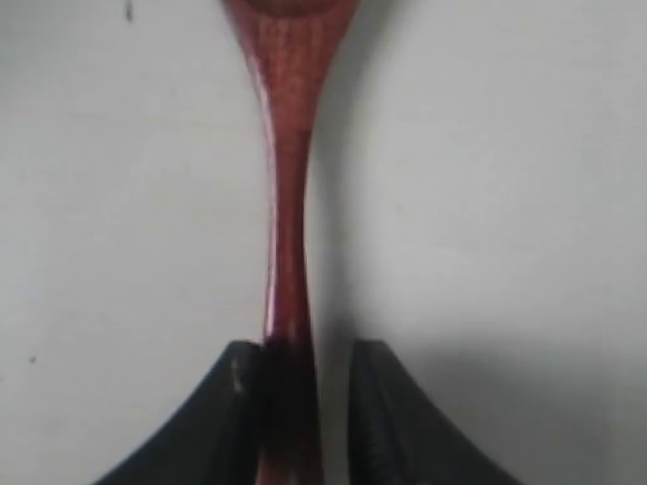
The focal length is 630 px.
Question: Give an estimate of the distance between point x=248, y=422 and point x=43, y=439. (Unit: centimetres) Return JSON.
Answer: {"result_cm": 6.7}

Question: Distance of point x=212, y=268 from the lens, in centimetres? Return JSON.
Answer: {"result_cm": 14.1}

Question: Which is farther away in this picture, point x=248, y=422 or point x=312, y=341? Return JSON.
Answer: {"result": "point x=312, y=341"}

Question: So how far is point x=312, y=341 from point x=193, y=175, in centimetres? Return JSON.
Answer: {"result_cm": 4.6}

